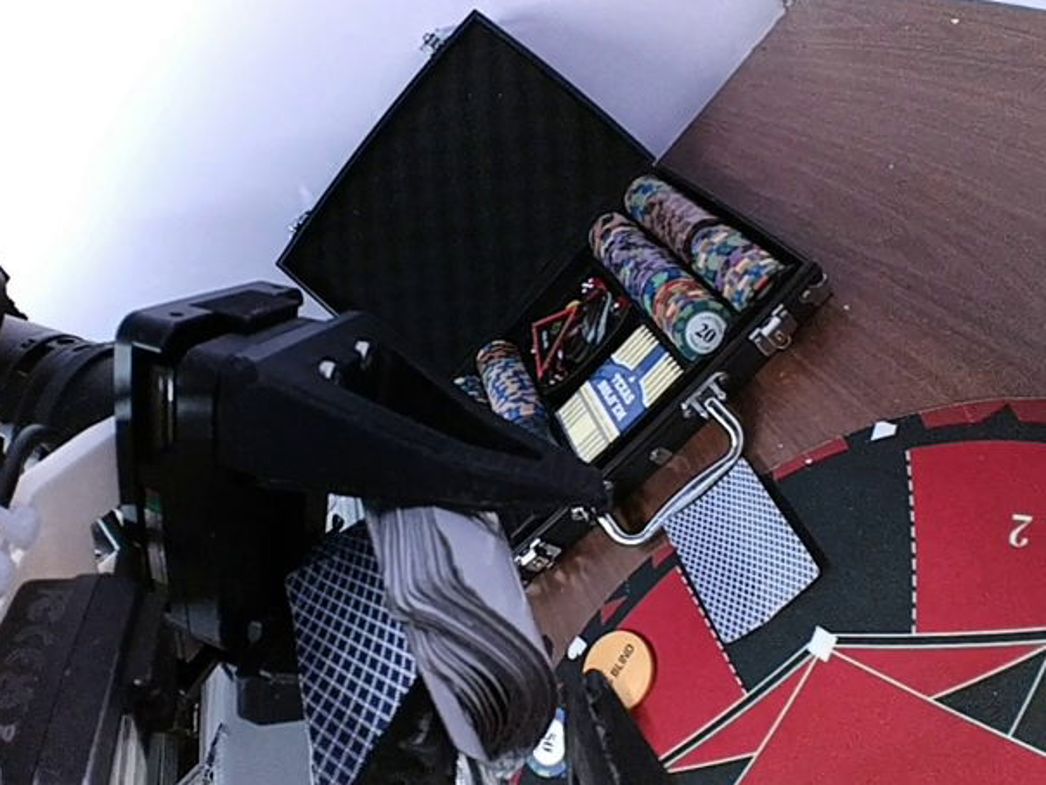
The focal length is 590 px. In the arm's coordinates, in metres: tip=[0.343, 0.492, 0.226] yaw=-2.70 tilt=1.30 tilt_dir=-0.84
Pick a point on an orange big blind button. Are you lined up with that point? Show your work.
Orange big blind button: pixel (620, 654)
Going straight down, the gripper lands at: (509, 696)
Offset right in the picture ≈ -0.118 m (measured in the arm's xy plane; from this camera angle, the point appears right of the landing spot)
Offset up in the picture ≈ 0.075 m
Picture right, in the arm's axes = (cos(yaw), sin(yaw)) = (cos(-2.70), sin(-2.70)) = (-0.904, -0.427)
Picture up, in the arm's axes = (-sin(yaw), cos(yaw)) = (0.427, -0.904)
Move = offset right × picture right + offset up × picture up = -0.118 × (-0.904, -0.427) + 0.075 × (0.427, -0.904) = (0.139, -0.017) m
Target = tip + move = (0.343, 0.492) + (0.139, -0.017) = (0.482, 0.475) m
Length of the move = √(0.139² + (-0.017)²) = 0.140 m
Lined up (within 0.02 m)? 0.140 ≥ 0.02, so no
